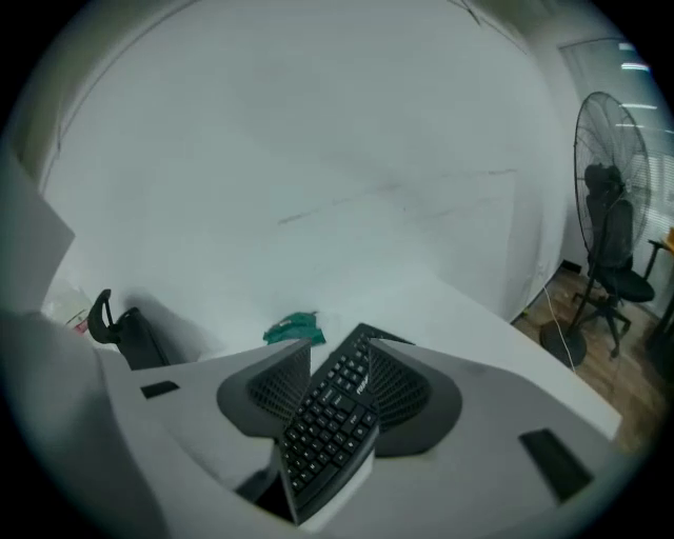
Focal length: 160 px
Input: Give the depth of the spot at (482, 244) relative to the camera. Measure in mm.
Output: 470 millimeters.
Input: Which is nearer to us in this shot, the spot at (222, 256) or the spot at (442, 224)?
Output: The spot at (222, 256).
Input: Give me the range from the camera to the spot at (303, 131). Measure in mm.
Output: 288 millimeters.
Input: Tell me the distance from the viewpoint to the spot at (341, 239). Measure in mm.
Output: 390 millimeters.
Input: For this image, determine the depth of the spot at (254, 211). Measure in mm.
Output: 334 millimeters.
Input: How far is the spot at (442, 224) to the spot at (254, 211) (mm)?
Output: 515 millimeters.
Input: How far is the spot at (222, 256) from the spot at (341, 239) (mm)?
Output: 309 millimeters.
